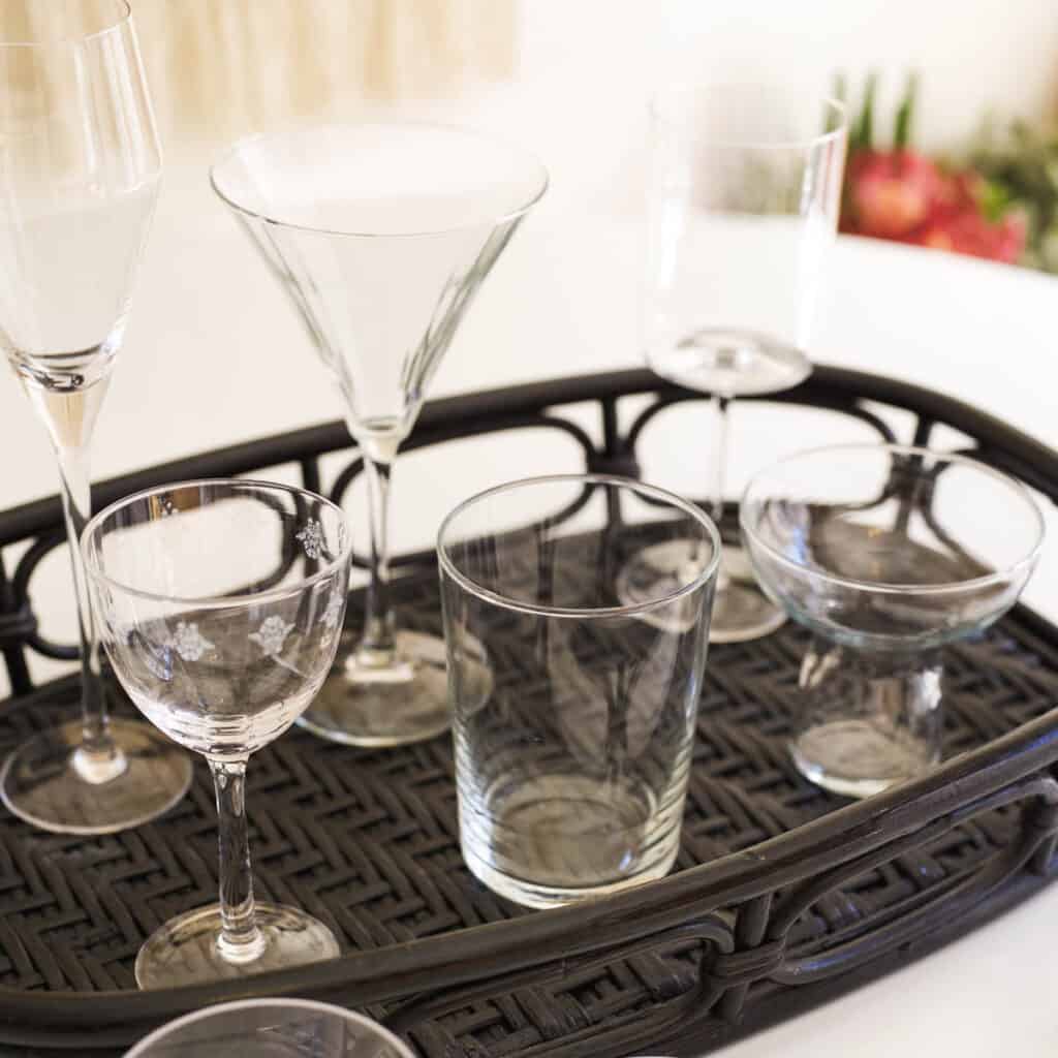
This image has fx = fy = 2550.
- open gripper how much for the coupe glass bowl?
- 11 centimeters.
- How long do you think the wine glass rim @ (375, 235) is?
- 11 centimeters.
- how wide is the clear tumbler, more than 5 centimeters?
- Yes.
